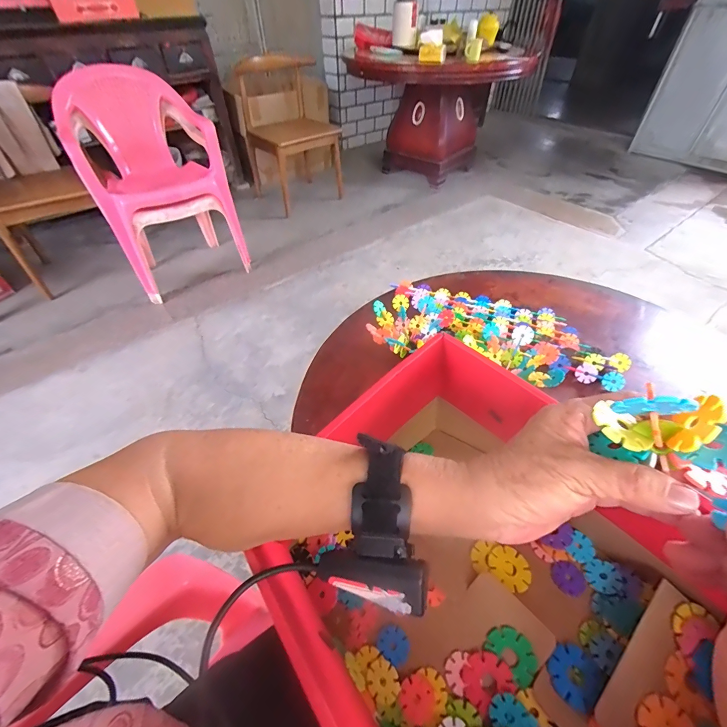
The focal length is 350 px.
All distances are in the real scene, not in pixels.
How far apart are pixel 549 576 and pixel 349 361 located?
0.41 m

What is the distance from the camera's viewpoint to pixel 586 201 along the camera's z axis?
81.19 inches

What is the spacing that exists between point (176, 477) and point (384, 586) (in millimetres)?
149

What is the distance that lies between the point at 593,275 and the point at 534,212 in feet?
2.04

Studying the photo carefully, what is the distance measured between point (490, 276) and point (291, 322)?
35.83 inches

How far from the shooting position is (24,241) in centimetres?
167.1

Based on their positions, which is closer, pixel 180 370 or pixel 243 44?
pixel 180 370

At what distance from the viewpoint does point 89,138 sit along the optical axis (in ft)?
5.31

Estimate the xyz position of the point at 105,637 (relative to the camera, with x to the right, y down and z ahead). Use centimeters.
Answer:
(-23.6, 25.1, 32.0)

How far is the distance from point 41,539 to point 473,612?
1.140 ft

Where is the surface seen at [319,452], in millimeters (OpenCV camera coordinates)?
(-29, 59, 233)

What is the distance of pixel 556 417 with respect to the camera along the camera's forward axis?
21.0 centimetres

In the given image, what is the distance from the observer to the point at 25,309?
1.50 m

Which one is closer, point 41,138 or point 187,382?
point 187,382

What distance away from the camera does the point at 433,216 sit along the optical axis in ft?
6.85

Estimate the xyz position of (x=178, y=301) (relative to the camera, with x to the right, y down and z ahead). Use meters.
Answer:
(-0.816, -0.276, 1.547)

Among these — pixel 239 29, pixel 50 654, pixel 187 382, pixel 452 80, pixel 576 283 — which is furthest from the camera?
pixel 239 29

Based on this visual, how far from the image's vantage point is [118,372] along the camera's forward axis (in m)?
1.27

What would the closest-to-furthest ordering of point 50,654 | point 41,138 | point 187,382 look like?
point 50,654
point 187,382
point 41,138

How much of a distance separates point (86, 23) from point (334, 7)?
52.01 inches

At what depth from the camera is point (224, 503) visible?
0.729 feet

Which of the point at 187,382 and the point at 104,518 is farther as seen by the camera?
the point at 187,382

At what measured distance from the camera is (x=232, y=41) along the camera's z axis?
205.5cm
